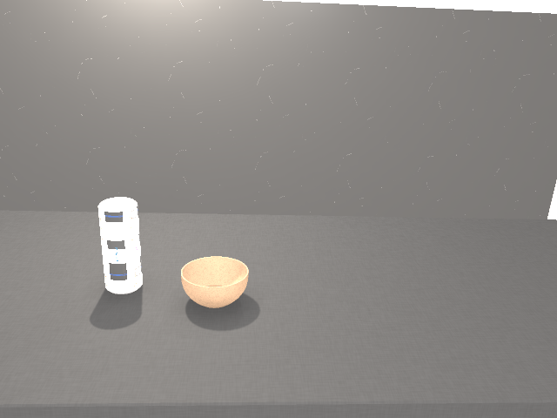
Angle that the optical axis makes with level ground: 20 deg
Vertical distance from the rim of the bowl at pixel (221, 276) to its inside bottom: 1.5 inches
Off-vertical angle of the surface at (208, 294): 8 deg
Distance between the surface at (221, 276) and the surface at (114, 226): 6.8 inches
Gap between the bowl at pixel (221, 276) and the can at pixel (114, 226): 2.7 inches
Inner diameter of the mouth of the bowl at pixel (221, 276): 3.6 inches
